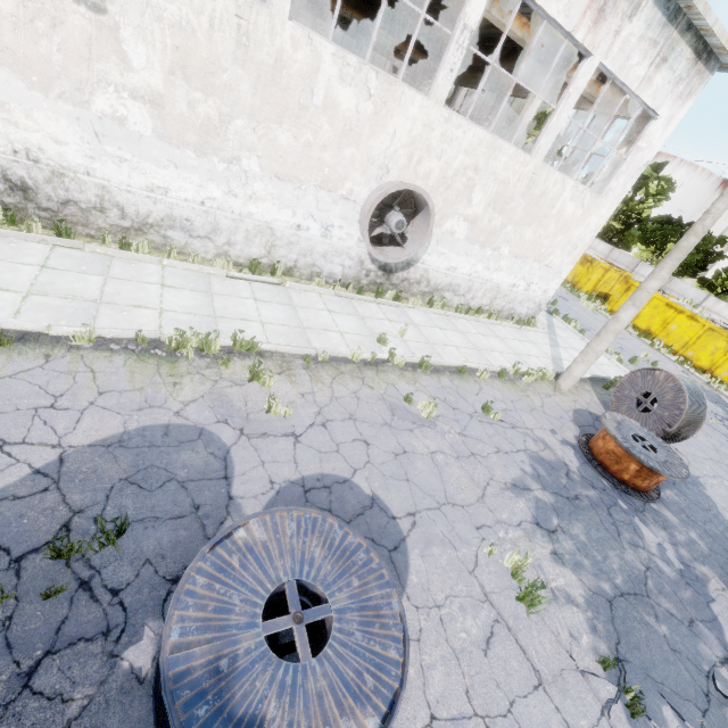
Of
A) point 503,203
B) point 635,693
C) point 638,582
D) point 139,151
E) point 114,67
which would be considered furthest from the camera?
point 503,203

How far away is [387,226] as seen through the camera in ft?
34.9

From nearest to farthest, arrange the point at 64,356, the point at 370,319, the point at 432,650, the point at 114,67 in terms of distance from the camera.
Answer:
the point at 432,650 → the point at 64,356 → the point at 114,67 → the point at 370,319

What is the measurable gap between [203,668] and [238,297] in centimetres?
742

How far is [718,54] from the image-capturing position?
11102 mm

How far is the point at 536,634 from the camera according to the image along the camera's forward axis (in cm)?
477

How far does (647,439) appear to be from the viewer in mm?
8969

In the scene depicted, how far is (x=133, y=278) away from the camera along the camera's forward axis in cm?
776

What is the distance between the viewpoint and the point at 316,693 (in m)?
2.80

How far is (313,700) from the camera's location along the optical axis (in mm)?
2762

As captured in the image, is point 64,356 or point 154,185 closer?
point 64,356

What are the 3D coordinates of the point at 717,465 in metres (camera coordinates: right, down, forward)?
(11.26, 3.24, 11.60)

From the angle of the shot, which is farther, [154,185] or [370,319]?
[370,319]

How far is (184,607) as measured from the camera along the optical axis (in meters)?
2.90

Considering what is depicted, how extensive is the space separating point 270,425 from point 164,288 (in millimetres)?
4357

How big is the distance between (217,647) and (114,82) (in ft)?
30.6

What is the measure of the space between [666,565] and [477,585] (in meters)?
4.56

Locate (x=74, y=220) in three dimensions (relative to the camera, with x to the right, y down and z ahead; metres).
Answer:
(-6.40, -3.18, 8.05)

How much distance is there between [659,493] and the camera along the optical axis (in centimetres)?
877

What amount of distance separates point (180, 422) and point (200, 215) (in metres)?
5.86

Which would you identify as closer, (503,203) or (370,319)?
(370,319)

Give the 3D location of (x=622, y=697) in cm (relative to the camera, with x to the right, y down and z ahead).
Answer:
(322, 415, 453)

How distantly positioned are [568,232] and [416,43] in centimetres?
1912
